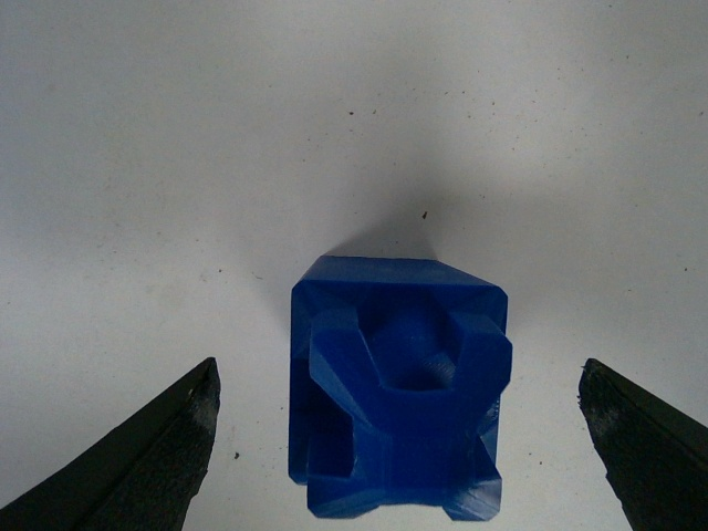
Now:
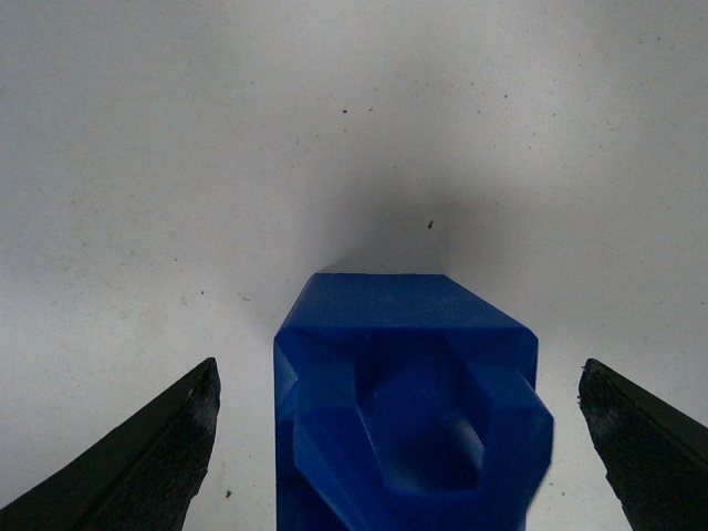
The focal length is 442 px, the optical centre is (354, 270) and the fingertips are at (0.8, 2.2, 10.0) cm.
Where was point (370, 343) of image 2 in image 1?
[370, 295]
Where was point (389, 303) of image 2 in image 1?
[387, 271]
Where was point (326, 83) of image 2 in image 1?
[336, 88]
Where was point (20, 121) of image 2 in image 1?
[65, 114]
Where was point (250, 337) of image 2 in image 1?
[261, 312]
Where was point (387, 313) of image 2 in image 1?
[385, 276]
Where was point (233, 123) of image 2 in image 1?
[253, 121]
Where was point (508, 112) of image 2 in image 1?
[495, 117]
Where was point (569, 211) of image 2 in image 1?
[547, 206]
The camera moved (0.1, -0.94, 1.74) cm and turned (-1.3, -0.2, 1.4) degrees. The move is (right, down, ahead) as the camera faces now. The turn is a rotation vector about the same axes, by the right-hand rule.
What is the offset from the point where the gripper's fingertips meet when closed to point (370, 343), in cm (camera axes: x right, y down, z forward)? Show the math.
Match in image 1: (370, 295)
Lens distortion: small
With the camera's turn undone = (370, 295) rotated by (1.3, 0.2, -1.4) degrees = (372, 285)
Disparity in y = 285 − 343 = -58 px
Pixels from centre = 285 − 270 = 15 px
Depth = (focal length × move down − pixels from centre × move ahead) ÷ disparity = (442 × (-0.94) − 15 × 1.74) ÷ (-58) = (-415.48 − 26.1) ÷ (-58) = -441.58 ÷ (-58) = 7.6 cm
Right of the camera = (x − centre x) × depth ÷ focal length = (370 − 354) × 7.6 ÷ 442 = 0.3 cm
Down from the camera = (y − centre y) × depth ÷ focal length = (343 − 270) × 7.6 ÷ 442 = 1.3 cm
From the fingertips = (right, down, depth) − fingertips = (0.3, 1.3, 7.6) − (0.8, 2.2, 10.0) = (-0.5, -0.9, -2.4) cm
Between the fingers? no
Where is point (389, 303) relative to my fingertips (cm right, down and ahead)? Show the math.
Match in image 1: (387, 271)
Lens distortion: small
With the camera's turn undone = (387, 271) rotated by (1.3, 0.2, -1.4) degrees = (388, 260)
Disparity in y = 260 − 303 = -43 px
Pixels from centre = 260 − 270 = -10 px
Depth = (focal length × move down − pixels from centre × move ahead) ÷ disparity = (442 × (-0.94) − (-10) × 1.74) ÷ (-43) = (-415.48 − (-17.4)) ÷ (-43) = -398.08 ÷ (-43) = 9.3 cm
Right of the camera = (x − centre x) × depth ÷ focal length = (389 − 354) × 9.3 ÷ 442 = 0.7 cm
Down from the camera = (y − centre y) × depth ÷ focal length = (303 − 270) × 9.3 ÷ 442 = 0.7 cm
From the fingertips = (right, down, depth) − fingertips = (0.7, 0.7, 9.3) − (0.8, 2.2, 10.0) = (-0.1, -1.5, -0.7) cm
Between the fingers? maybe
